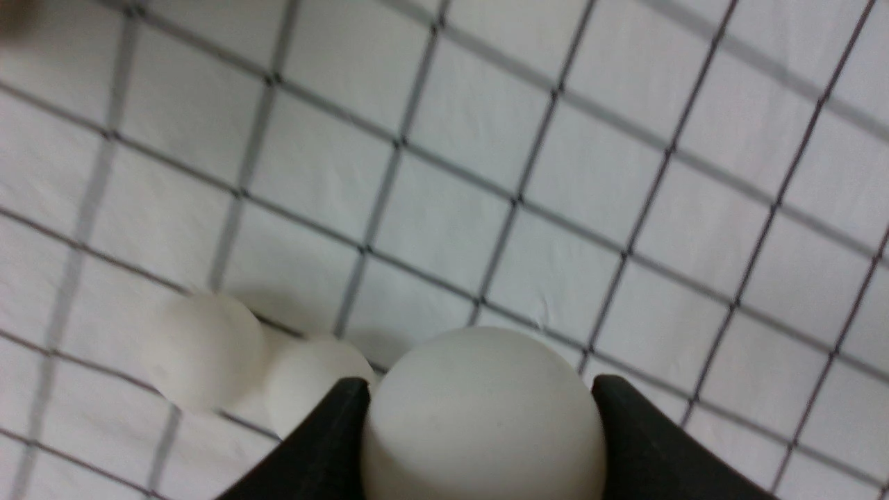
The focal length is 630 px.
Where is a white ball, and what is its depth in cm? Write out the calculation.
Location: (483, 424)
Opposite edges: (368, 413), (597, 413)
Apparent size = 597 − 368 = 229 px
Actual size ≈ 3.6 cm
Distance = focal length × actual size / apparent size = 630 × 3.6 / 229 = 9.9 cm
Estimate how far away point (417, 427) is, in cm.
9.3
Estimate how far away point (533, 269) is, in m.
0.244
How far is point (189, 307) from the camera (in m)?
0.208
